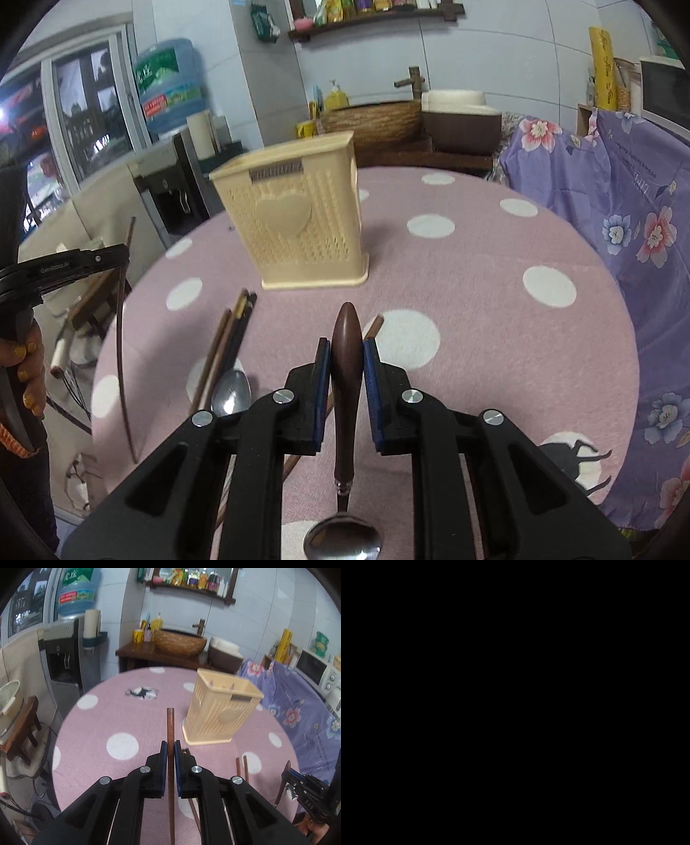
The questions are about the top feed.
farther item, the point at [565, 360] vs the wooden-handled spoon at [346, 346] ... the point at [565, 360]
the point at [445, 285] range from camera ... 27.1 centimeters
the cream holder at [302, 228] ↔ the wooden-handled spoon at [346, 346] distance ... 16.9 centimeters
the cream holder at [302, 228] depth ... 25.8 centimeters
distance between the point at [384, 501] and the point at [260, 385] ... 14.4 centimeters
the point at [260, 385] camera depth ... 21.8 centimeters
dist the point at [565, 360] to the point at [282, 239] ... 30.3 centimeters
